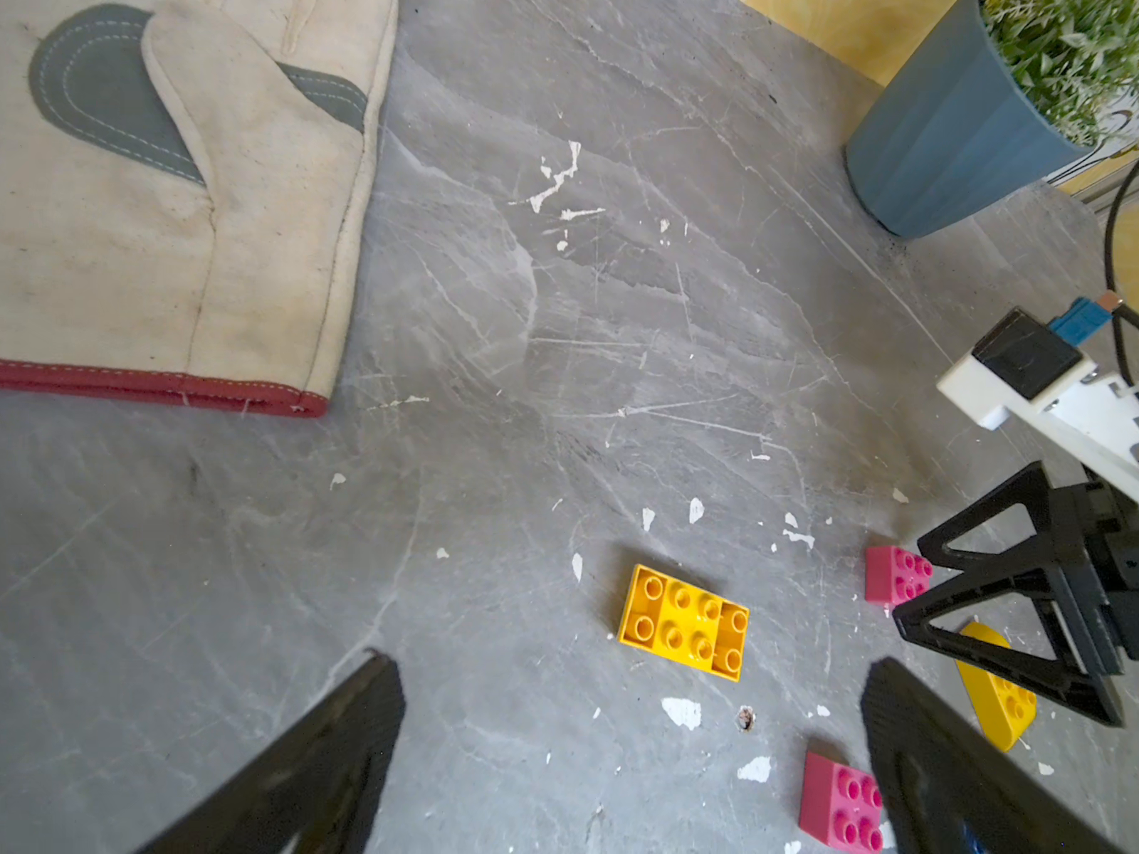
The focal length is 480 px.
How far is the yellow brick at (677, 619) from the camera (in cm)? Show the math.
Real span ~ 6.0 cm
Edges: (626, 602), (744, 642)
Span in pixels = sqrt((744 - 626)**2 + (642 - 602)**2) = 125 px
Depth = focal length * real span / span in pixels = 480 * 6.0 / 125 = 23.0 cm
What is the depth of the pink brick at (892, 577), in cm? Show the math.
Real span ~ 4.1 cm
Edges: (866, 577), (931, 578)
Span in pixels = sqrt((931 - 866)**2 + (578 - 577)**2) = 65 px
Depth = focal length * real span / span in pixels = 480 * 4.1 / 65 = 30.3 cm
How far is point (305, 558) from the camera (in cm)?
18.0
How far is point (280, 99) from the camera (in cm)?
20.6
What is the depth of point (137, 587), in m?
0.159
